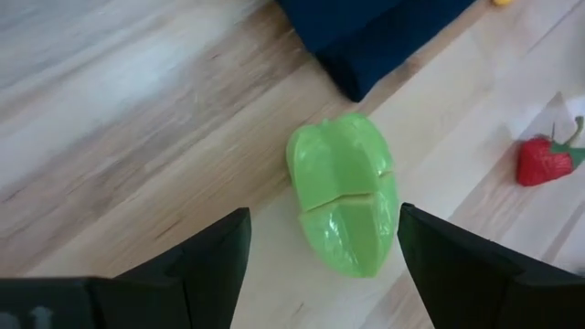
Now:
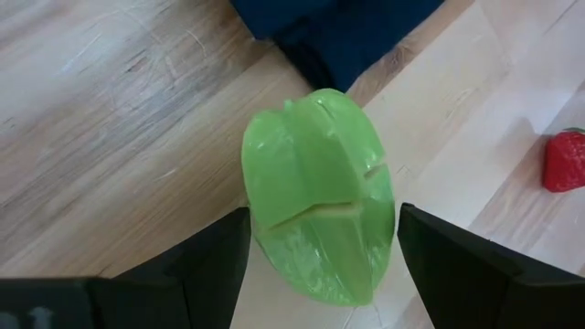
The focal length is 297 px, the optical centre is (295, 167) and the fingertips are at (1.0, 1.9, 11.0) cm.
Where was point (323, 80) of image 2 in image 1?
[350, 86]
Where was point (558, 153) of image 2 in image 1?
[530, 155]
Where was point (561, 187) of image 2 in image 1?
[531, 182]
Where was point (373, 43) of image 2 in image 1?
[389, 58]
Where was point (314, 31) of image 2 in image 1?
[348, 47]
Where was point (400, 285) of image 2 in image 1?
[394, 259]
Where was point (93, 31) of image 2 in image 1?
[183, 38]
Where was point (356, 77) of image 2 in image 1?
[374, 83]
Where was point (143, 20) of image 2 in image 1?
[221, 31]
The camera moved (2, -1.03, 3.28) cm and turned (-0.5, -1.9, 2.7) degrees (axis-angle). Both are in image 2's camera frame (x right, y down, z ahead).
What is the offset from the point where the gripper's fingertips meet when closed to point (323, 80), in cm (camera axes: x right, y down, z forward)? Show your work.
Match in image 1: (350, 86)
Lens distortion: small
With the camera's turn undone = (350, 86) rotated by (0.5, 1.9, -2.7) degrees = (356, 80)
Parallax in x = 356 - 323 = 33 px
Pixels from centre = 356 - 295 = 61 px
Depth = (focal length · move right - pixels from centre · move ahead) / parallax = (297 · 2 - 61 · 3.28) / 33 = (594 - 200.08) / 33 = 393.92 / 33 = 11.9 cm
Right of the camera = (x - centre x) · depth / focal length = (323 - 295) · 11.9 / 297 = 1.1 cm
Down from the camera = (y - centre y) · depth / focal length = (80 - 167) · 11.9 / 297 = -3.5 cm
Offset = (right, down, depth) - fingertips = (1.1, -3.5, 11.9) - (1.0, 1.9, 11.0) = (0.1, -5.4, 0.9) cm
If I closed now, would that point be between the fingertips? no
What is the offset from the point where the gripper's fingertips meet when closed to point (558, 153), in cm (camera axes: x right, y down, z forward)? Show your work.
Match in image 1: (530, 155)
Lens distortion: small
With the camera's turn undone = (530, 155) rotated by (0.5, 1.9, -2.7) degrees = (546, 140)
Parallax in y = 140 - 153 = -13 px
Pixels from centre = 140 - 167 = -27 px
Depth = (focal length · move down - pixels from centre · move ahead) / parallax = (297 · (-1.03) - (-27) · 3.28) / (-13) = (-305.91 - (-88.56)) / (-13) = -217.35 / (-13) = 16.7 cm
Right of the camera ≈ 15.0 cm
Down from the camera ≈ -0.8 cm
Offset = (right, down, depth) - fingertips = (15.0, -0.8, 16.7) - (1.0, 1.9, 11.0) = (14.0, -2.7, 5.7) cm
If I closed now, would that point be between the fingertips? no
